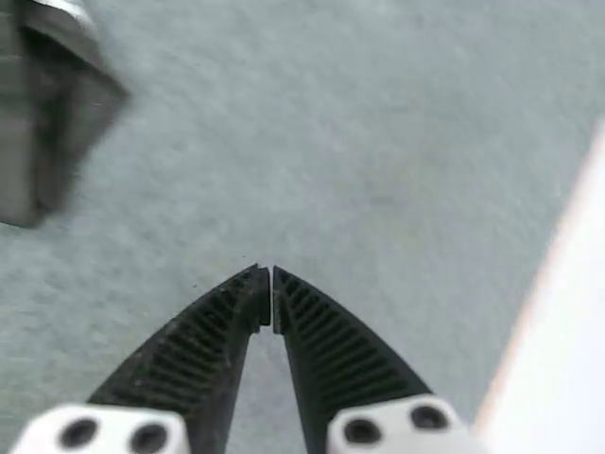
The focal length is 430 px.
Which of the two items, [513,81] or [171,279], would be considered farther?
[513,81]

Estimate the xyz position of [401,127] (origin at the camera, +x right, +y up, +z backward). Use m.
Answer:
(0.075, 0.069, -0.312)

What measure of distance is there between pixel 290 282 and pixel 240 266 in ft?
0.519

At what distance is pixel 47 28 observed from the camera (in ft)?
0.676

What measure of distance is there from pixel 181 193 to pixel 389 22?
182mm

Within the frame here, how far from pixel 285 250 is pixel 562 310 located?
0.265 m

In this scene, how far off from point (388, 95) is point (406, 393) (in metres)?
0.255

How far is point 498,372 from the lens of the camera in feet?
1.310

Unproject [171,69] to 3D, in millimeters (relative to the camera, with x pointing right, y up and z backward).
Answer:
(-71, 86, -243)

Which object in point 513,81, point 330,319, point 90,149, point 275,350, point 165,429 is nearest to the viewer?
point 165,429

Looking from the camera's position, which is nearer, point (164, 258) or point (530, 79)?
point (164, 258)

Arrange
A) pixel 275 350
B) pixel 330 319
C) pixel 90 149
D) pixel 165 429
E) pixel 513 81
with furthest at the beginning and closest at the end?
pixel 513 81
pixel 275 350
pixel 90 149
pixel 330 319
pixel 165 429

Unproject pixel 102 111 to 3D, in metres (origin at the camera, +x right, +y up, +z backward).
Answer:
(-0.105, 0.060, -0.232)

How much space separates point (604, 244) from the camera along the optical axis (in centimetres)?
37.1

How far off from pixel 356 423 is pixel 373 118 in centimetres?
25.5

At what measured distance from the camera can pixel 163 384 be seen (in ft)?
0.280

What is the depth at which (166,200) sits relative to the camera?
254mm

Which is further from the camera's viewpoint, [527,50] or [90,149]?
[527,50]

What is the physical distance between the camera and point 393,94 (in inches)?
11.98

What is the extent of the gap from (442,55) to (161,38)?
0.198 meters

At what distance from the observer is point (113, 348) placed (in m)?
0.256

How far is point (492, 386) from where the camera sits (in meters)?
0.399

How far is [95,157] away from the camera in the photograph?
235 millimetres
